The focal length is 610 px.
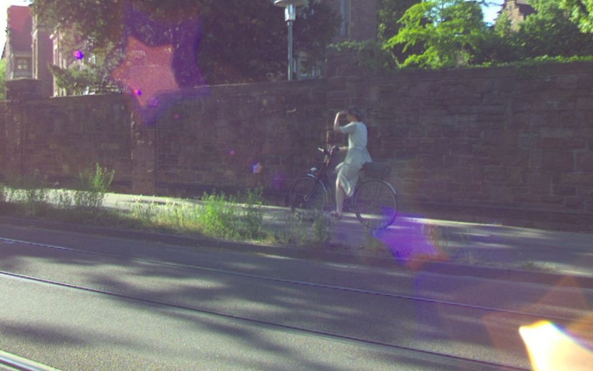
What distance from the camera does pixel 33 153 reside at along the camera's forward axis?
589 inches

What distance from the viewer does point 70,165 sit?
14.3m

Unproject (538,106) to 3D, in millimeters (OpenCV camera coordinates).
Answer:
(3393, -1121, 9322)

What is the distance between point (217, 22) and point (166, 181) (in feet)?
28.0

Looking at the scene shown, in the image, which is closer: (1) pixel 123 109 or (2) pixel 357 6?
(1) pixel 123 109

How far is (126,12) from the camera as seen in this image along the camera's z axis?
1746cm

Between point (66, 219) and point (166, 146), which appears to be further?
point (166, 146)

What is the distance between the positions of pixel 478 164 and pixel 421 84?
1.48 meters

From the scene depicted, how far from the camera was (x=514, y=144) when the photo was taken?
953 centimetres

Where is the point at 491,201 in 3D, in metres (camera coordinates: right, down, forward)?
(2.83, 0.20, 9.72)

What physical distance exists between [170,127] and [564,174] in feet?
24.0

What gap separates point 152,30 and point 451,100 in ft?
44.0

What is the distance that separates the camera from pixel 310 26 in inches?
765

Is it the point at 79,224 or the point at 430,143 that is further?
the point at 430,143

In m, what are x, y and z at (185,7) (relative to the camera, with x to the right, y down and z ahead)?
(-3.22, -5.05, 17.20)

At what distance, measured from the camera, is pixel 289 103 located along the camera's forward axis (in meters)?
11.2

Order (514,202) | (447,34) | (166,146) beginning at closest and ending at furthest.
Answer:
(514,202) < (166,146) < (447,34)

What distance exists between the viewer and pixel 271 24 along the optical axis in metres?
17.9

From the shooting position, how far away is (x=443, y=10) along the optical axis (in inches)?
1850

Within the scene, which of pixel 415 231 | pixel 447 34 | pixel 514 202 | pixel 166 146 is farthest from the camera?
pixel 447 34

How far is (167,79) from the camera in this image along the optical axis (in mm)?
13086

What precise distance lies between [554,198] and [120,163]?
8.65m

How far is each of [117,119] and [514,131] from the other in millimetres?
8259
